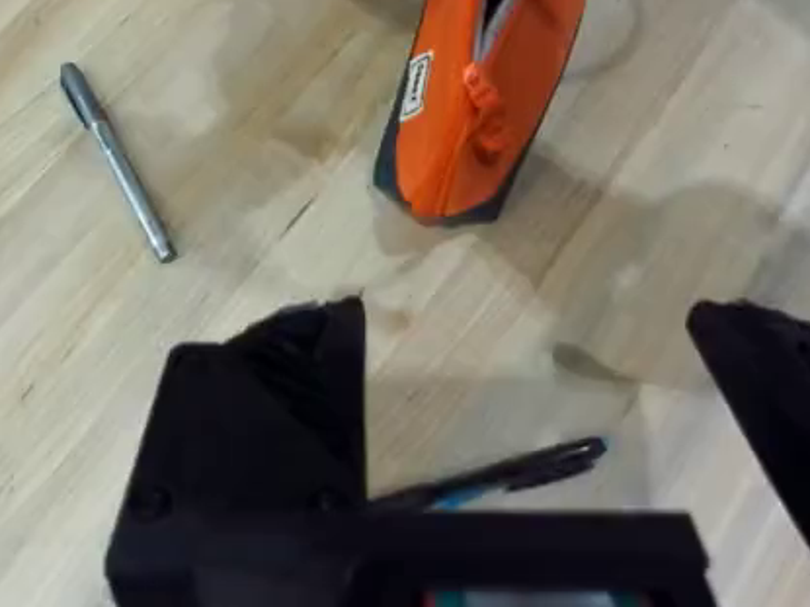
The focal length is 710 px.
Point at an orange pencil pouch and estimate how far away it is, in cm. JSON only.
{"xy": [504, 0], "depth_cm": 34.4}
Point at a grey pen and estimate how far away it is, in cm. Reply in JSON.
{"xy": [92, 118], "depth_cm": 42.2}
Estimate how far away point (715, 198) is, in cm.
41.7
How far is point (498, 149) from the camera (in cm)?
35.2
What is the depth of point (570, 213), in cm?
41.5
